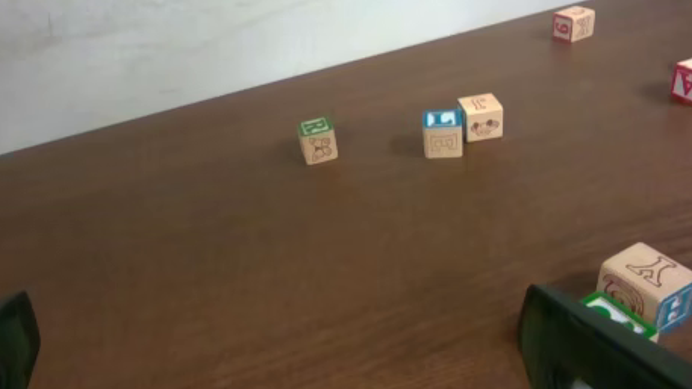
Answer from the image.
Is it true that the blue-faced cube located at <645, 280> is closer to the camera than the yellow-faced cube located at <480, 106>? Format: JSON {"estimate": "yes"}
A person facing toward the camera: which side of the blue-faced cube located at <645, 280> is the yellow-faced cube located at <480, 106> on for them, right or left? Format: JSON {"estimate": "right"}
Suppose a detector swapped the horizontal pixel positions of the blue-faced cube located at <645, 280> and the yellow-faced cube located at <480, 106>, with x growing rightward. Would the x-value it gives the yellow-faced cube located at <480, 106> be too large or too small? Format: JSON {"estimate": "too large"}
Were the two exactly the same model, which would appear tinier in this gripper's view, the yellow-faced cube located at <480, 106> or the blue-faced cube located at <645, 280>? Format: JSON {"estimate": "the yellow-faced cube"}
